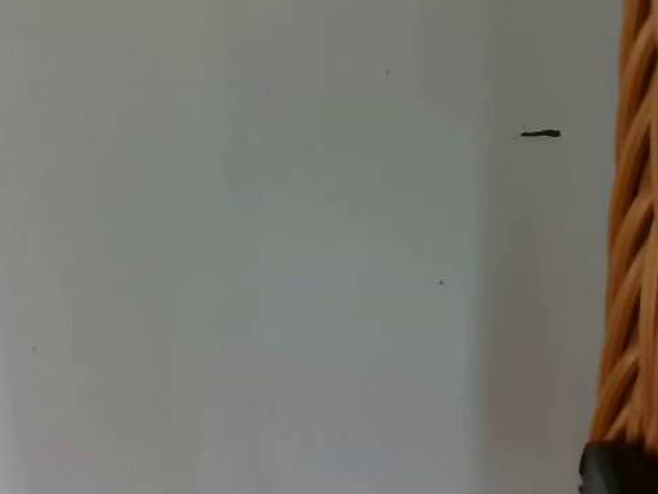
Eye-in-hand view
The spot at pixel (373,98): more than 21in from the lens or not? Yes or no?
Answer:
No
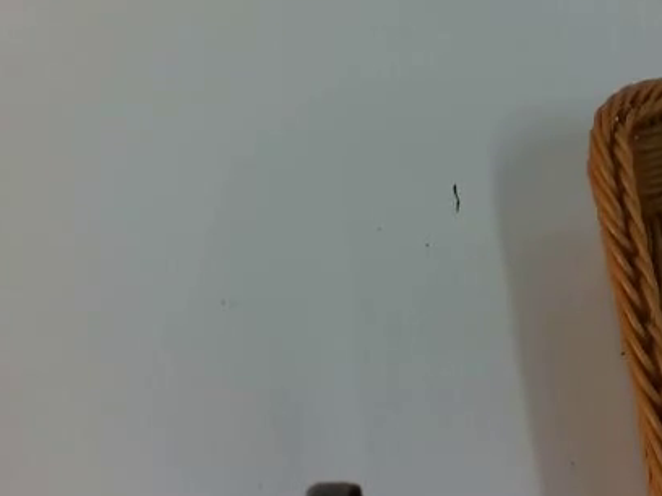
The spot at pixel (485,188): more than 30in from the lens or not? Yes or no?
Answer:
No
